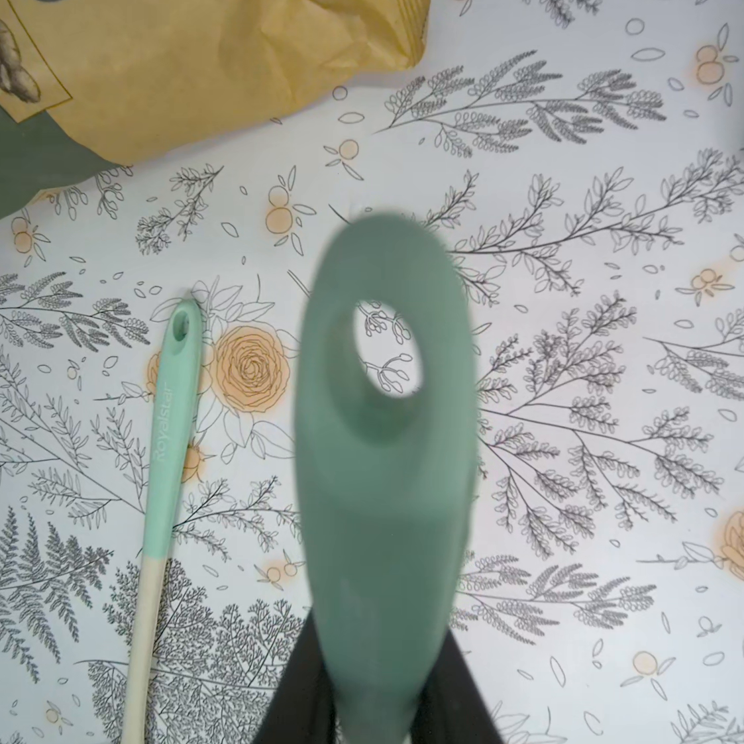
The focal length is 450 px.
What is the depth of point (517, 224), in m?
0.18
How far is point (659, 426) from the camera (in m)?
0.18
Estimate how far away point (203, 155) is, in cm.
20.8
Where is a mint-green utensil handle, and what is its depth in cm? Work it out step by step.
Pixel: (181, 344)
Opposite edges: (161, 557), (184, 299)
Apparent size = √((184 − 161)² + (557 − 299)²) = 259 px
Actual size ≈ 11.6 cm
Distance from the camera = focal length × actual size ÷ apparent size = 450 × 11.6 ÷ 259 = 20.2 cm
